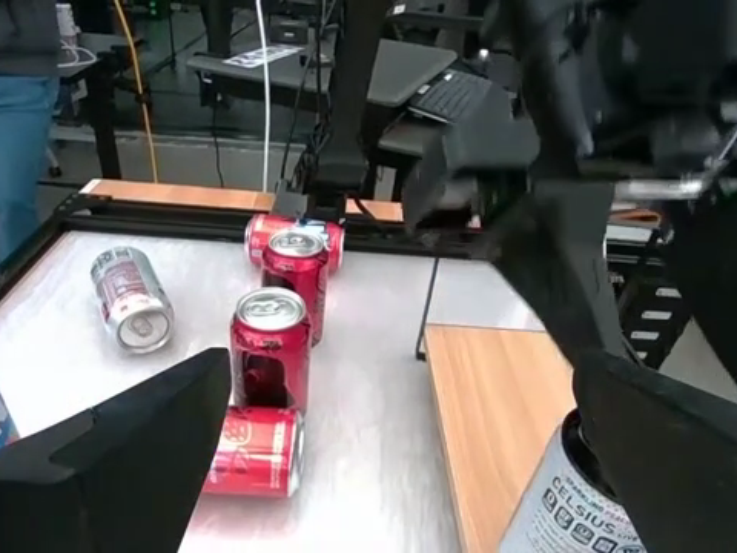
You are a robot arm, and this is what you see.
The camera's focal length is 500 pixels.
**What's the extra depth of the surface at (x=630, y=323) beyond the surface at (x=556, y=466)? A rough figure will do.**
Approximately 59 centimeters.

**What is the distance between the camera and the surface at (x=703, y=42)? A rough figure will do.**
About 15 centimeters.

**The surface at (x=275, y=272) nearer to the lens than the surface at (x=244, y=157)?**
yes

**Which is the more distant of the surface at (x=690, y=363) and the surface at (x=178, y=529)?**
The surface at (x=690, y=363) is the farther one.

**Work out how far the surface at (x=630, y=323) is from the surface at (x=275, y=272). A rough figure will do.**
I'd say 60 centimeters.

